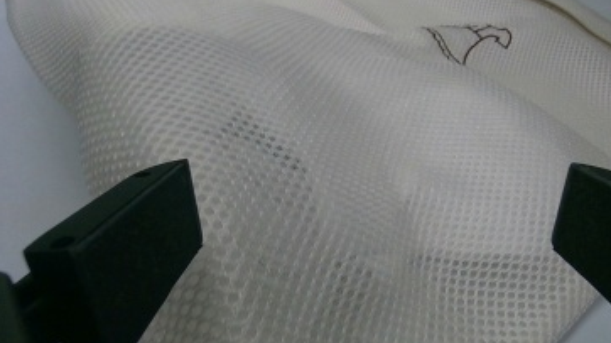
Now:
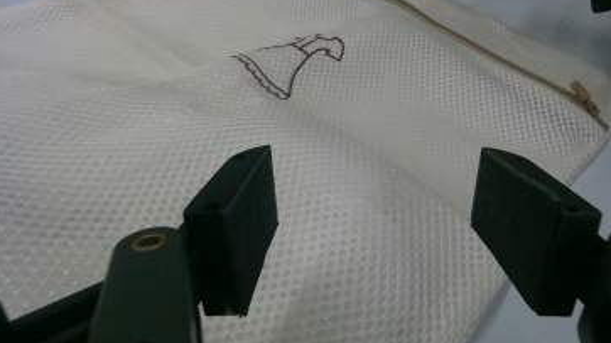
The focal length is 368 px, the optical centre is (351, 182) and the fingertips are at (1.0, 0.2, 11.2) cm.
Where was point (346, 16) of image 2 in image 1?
[513, 14]
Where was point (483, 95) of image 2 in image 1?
out of view
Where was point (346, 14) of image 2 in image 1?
[513, 12]
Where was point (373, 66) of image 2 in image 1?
[536, 58]
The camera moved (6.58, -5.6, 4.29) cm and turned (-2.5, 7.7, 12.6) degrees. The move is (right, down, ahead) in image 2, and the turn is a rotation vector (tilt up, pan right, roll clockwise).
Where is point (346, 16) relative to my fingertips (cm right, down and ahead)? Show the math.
In image 1: (513, 14)
Lens distortion: small
With the camera's turn undone = (513, 14) rotated by (2.5, -7.7, -12.6) degrees = (420, -24)
Parallax in x = 420 - 346 = 74 px
Pixels from centre = 420 - 351 = 69 px
Depth = (focal length * move right - pixels from centre * move ahead) / parallax = (368 * 6.58 - 69 * 4.29) / 74 = (2421.44 - 296.01) / 74 = 2125.43 / 74 = 28.7 cm
Right of the camera = (x - centre x) * depth / focal length = (346 - 351) * 28.7 / 368 = -0.4 cm
Down from the camera = (y - centre y) * depth / focal length = (16 - 182) * 28.7 / 368 = -12.9 cm
Offset = (right, down, depth) - fingertips = (-0.4, -12.9, 28.7) - (1.0, 0.2, 11.2) = (-1.4, -13.1, 17.5) cm
Would closing now pinch that exact spot? no
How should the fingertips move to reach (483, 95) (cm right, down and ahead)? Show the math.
In image 1: out of view, so can't triangulate
Estimated depth ≈ 25.3 cm
Right of the camera = (x - centre x) * depth / focal length = (483 - 351) * 25.3 / 368 = 9.1 cm
Down from the camera = (y - centre y) * depth / focal length = (95 - 182) * 25.3 / 368 = -6.0 cm
Offset = (right, down, depth) - fingertips = (9.1, -6.0, 25.3) - (1.0, 0.2, 11.2) = (8.1, -6.2, 14.1) cm
Would closing now pinch that exact spot? no
